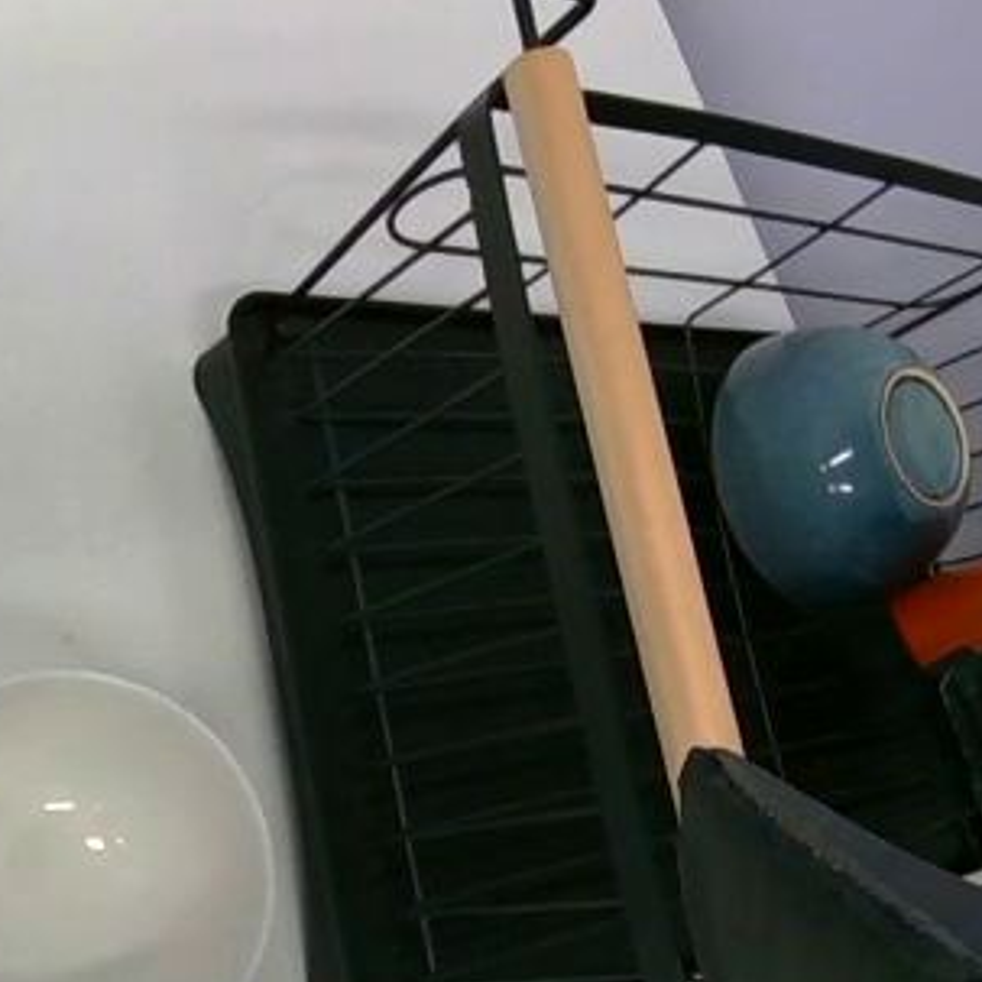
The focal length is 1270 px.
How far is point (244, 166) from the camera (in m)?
0.554
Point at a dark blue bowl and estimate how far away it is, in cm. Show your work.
Pixel: (837, 432)
Edge pixels: (841, 328), (841, 601)
Apparent span = 601 - 328 = 273 px
True span ≈ 12.7 cm
Depth = focal length · true span / apparent span = 1270 · 12.7 / 273 = 59.1 cm
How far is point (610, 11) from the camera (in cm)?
72.1
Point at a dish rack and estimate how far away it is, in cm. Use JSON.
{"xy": [484, 811], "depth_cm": 51.0}
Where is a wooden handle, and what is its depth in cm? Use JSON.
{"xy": [607, 351], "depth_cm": 31.3}
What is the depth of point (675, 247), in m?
0.688
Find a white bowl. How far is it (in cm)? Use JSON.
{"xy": [102, 909], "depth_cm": 41.0}
